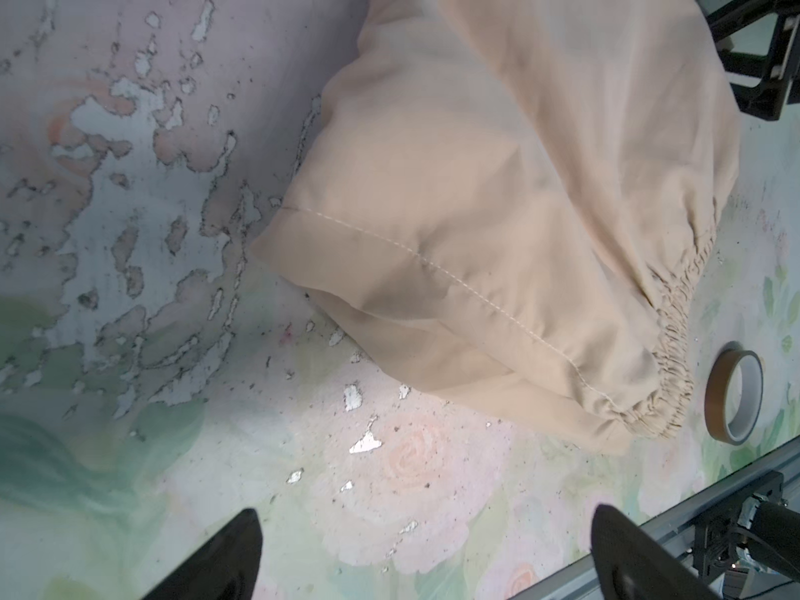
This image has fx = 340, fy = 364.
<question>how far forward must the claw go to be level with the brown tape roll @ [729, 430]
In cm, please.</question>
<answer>Roughly 21.0 cm ahead of the tips.</answer>
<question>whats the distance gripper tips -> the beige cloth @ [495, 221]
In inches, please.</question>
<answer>The fingertips are 3.7 in from the beige cloth @ [495, 221].</answer>
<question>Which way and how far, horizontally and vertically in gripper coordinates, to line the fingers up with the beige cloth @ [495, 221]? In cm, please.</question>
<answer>To center the beige cloth @ [495, 221] on the tool axis, the gripper moves 2.7 cm to the right and 6.4 cm up.</answer>
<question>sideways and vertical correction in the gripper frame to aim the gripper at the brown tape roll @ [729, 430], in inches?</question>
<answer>Aligning the claw with the brown tape roll @ [729, 430] in the tool frame takes 13.0 in to the right and 6.7 in down.</answer>
